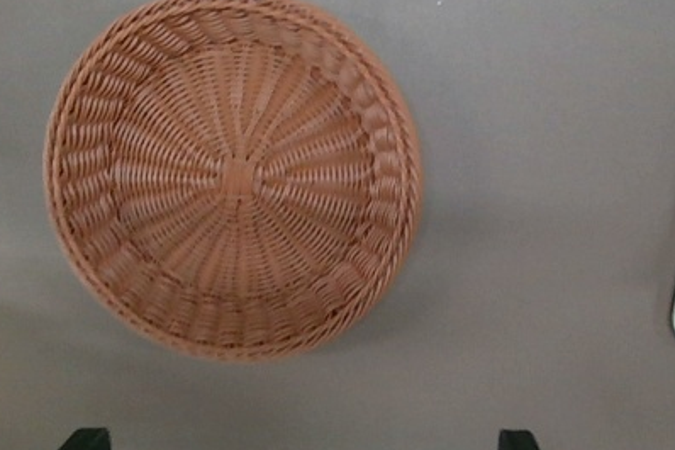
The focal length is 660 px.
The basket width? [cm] Maybe 29.0 centimetres.
